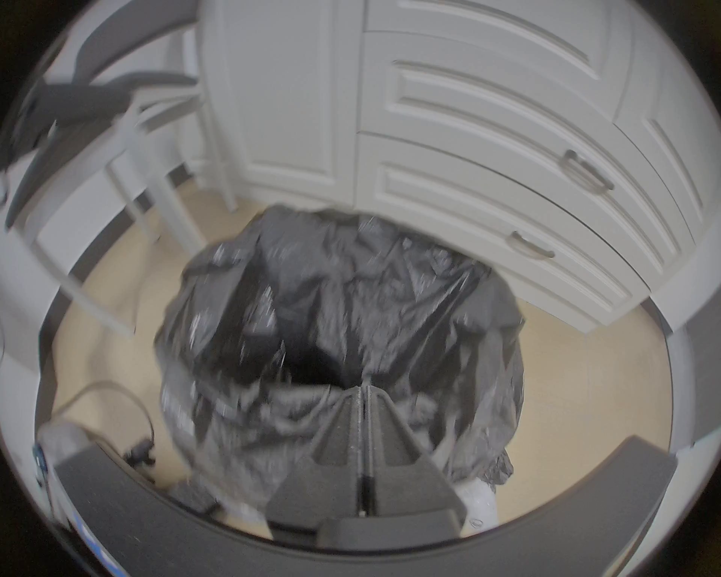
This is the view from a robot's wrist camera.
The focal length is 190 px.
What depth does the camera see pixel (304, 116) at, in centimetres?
Pixel (304, 116) is at a depth of 30.6 cm.

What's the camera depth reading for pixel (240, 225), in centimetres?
Along the camera's viewing axis, pixel (240, 225) is 53.1 cm out.

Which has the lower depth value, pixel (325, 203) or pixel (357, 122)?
Of pixel (325, 203) and pixel (357, 122), the shallower in depth is pixel (357, 122).

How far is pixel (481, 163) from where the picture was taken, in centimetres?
The scene depth at pixel (481, 163) is 25.8 cm.

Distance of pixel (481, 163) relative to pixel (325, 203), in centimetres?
Pixel (481, 163) lies at a distance from pixel (325, 203) of about 36.9 cm.

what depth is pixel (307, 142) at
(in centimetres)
The camera is separated from pixel (307, 142) by 35.5 cm.

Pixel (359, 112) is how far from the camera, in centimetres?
The distance from the camera to pixel (359, 112) is 27.1 cm.

